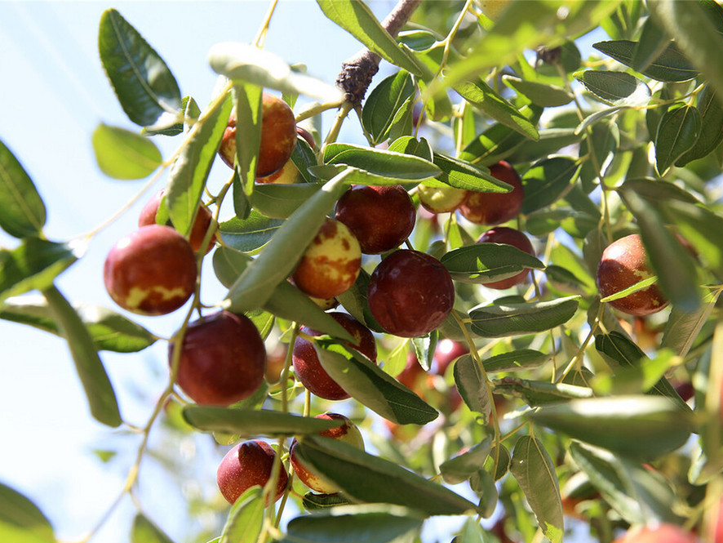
[INFO] breadth of the jujube fruit at (221,358) (inches): 1.1
[INFO] length estimate for the green leaf at (378,478) (inches): 2.1
[INFO] distance from camera to the green leaf at (378,478) (inches): 10.8
[INFO] d(the jujube fruit at (221,358), the green leaf at (378,478)) (inches): 2.2
[INFO] the narrow green leaf at (90,315) observed depth (inches): 11.0
[INFO] depth at the jujube fruit at (221,358) (inches): 10.7
